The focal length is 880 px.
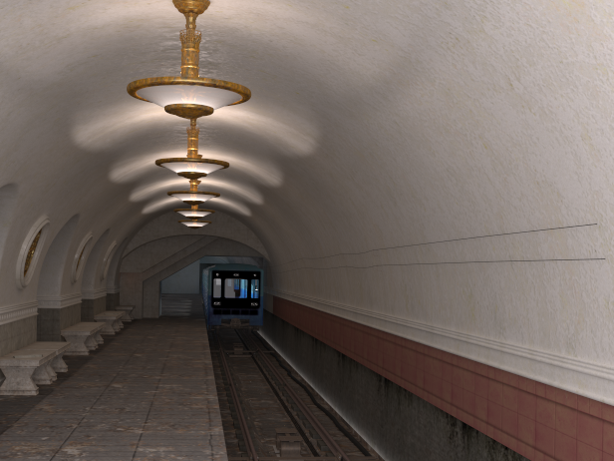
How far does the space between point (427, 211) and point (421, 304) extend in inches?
68.4

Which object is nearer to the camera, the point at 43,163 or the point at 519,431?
the point at 519,431

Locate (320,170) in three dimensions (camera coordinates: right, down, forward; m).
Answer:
(0.20, -0.89, 13.20)

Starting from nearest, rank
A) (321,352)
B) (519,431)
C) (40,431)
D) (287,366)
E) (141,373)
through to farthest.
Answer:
(519,431) → (40,431) → (141,373) → (321,352) → (287,366)

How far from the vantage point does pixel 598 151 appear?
5.41m

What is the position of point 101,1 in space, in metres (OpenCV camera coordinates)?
(-1.61, -1.78, 7.01)

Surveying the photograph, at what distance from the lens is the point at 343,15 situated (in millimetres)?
6860

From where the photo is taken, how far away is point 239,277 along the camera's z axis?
34444 mm

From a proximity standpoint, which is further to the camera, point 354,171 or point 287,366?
point 287,366

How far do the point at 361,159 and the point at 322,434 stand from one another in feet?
19.3

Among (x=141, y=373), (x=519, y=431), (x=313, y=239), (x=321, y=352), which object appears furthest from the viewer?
(x=321, y=352)

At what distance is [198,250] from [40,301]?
50.6 feet

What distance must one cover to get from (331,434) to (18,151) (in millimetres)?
7867

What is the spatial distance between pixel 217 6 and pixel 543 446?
4.47 meters

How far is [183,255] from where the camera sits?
32671mm

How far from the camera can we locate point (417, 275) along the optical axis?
10924mm

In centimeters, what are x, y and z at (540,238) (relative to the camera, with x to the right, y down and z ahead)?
(180, 7, 682)

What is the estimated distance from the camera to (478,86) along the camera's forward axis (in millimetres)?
6388

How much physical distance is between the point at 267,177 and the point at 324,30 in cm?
998

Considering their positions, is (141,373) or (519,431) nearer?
(519,431)

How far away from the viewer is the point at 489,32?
5.62 metres

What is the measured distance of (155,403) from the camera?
11.9m

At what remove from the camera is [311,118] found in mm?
10674
